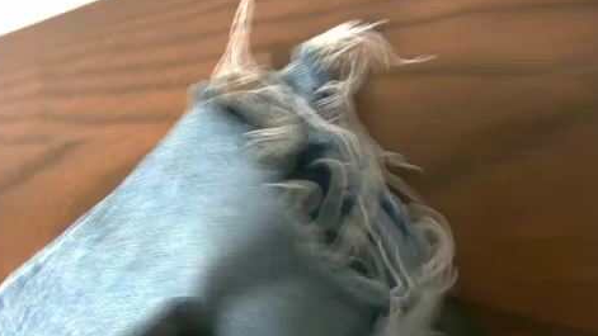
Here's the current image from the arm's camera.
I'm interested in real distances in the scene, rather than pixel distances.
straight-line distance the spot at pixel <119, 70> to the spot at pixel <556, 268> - 6 inches
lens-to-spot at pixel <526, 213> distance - 4 inches
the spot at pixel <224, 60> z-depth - 6 inches
